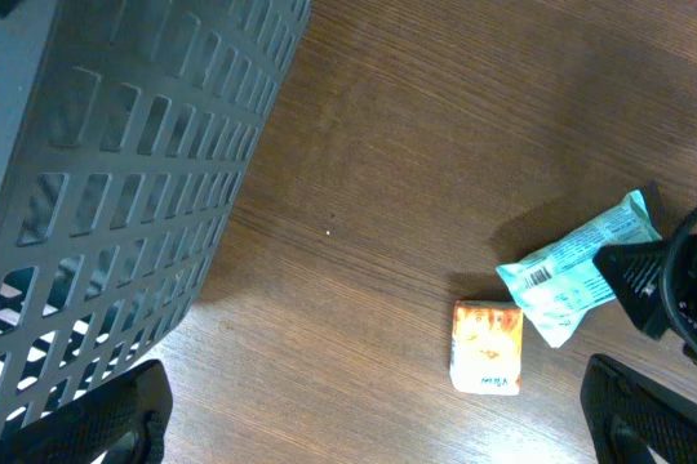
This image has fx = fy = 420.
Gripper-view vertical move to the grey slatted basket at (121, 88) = up
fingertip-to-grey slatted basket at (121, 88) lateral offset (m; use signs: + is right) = -0.093
